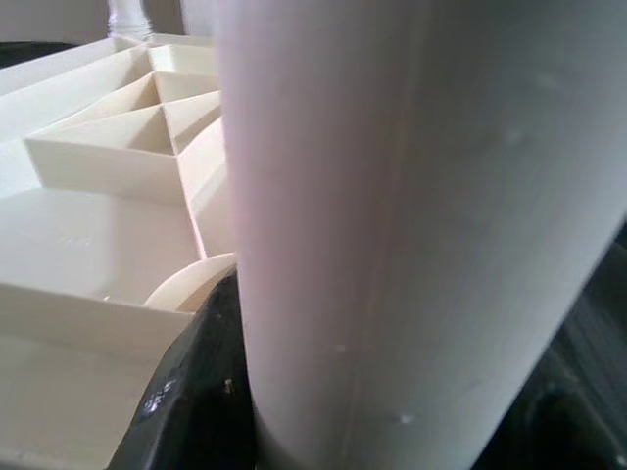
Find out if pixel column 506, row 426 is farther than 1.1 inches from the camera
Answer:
yes
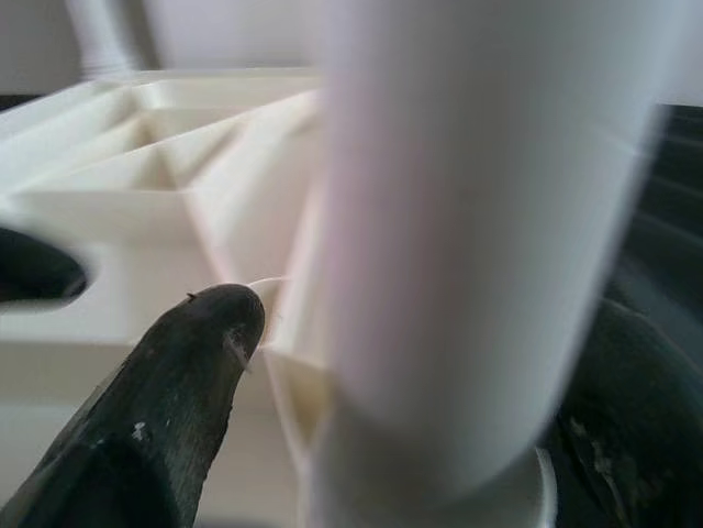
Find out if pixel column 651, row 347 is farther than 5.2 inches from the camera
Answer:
no
